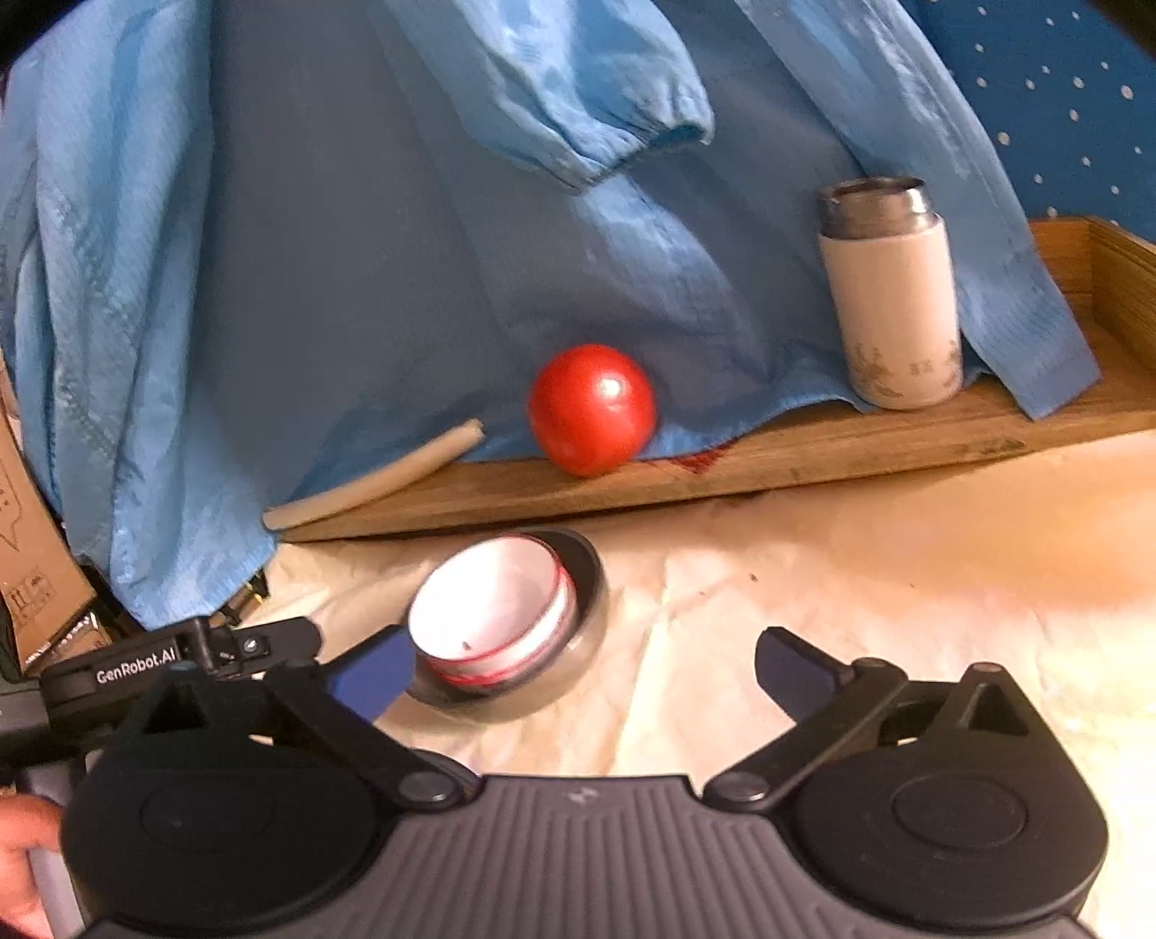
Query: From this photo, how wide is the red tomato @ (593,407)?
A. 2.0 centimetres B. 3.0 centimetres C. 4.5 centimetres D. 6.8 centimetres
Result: D
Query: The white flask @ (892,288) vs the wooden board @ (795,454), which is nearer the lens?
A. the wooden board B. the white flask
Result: B
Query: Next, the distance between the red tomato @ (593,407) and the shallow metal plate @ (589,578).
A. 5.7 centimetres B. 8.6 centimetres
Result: B
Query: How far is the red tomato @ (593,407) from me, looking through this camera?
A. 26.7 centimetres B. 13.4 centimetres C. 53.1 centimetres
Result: A
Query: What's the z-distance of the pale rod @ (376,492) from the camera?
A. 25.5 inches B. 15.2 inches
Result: B
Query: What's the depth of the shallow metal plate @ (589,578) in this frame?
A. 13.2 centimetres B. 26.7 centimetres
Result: B
